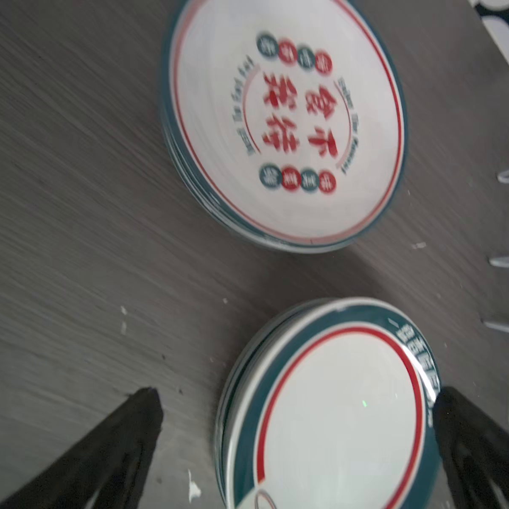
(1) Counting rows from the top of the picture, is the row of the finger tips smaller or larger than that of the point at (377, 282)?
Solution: larger
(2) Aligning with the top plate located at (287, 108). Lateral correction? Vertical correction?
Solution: left by 2 millimetres and up by 77 millimetres
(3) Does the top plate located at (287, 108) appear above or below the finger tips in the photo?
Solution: above
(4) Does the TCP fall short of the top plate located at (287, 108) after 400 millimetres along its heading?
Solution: nope
